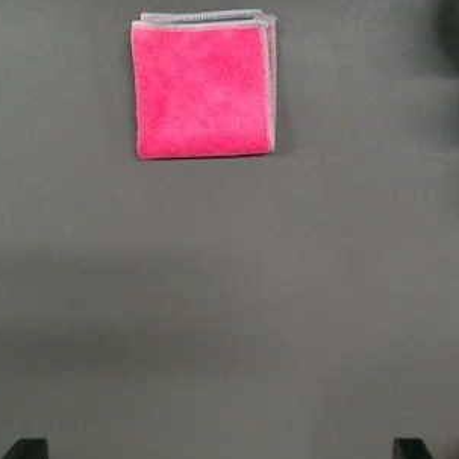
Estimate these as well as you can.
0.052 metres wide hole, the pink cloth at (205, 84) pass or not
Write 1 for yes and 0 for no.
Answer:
0
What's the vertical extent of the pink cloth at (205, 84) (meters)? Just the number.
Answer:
0.019
